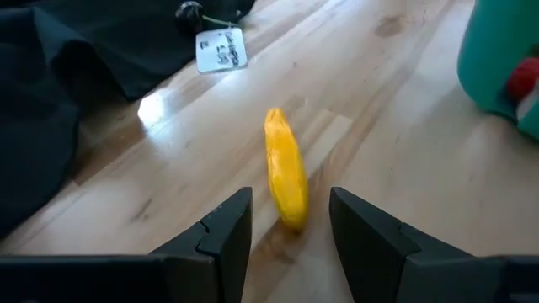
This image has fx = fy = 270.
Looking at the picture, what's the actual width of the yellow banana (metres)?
0.015 m
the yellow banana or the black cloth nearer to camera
the yellow banana
